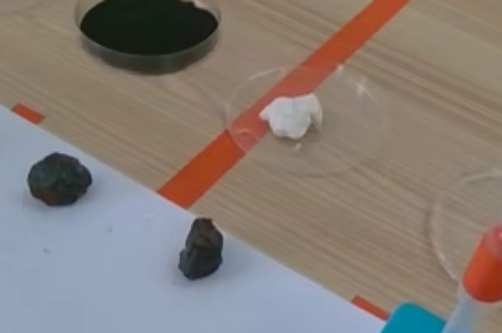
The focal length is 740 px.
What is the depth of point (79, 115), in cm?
39.8
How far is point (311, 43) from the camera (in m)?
0.46
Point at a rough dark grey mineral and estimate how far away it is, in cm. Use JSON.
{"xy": [60, 178], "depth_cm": 34.8}
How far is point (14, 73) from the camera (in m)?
0.41
